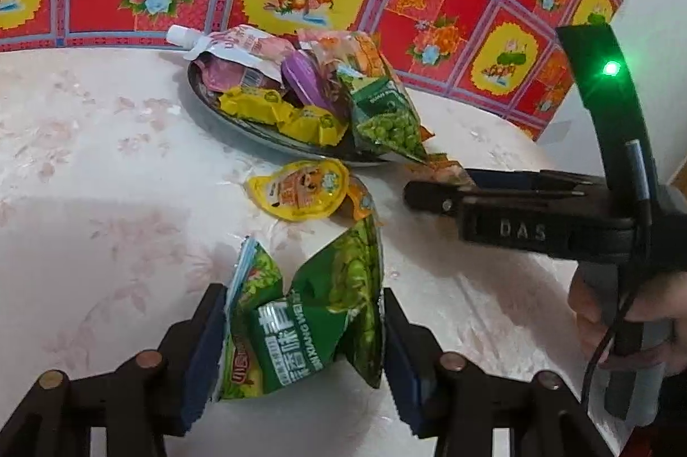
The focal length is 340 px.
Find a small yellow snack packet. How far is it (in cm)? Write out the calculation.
Location: (304, 190)
Edges: (251, 197), (348, 184)
Size in pixels = sqrt((348 - 251)^2 + (197 - 184)^2) = 98 px
True size ≈ 4.7 cm
Distance = focal length * true size / size in pixels = 340 * 4.7 / 98 = 16.3 cm
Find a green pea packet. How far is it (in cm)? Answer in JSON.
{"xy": [279, 340], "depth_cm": 9.7}
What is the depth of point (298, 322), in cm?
9.7
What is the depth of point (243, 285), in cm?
11.0
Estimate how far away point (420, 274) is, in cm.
16.8
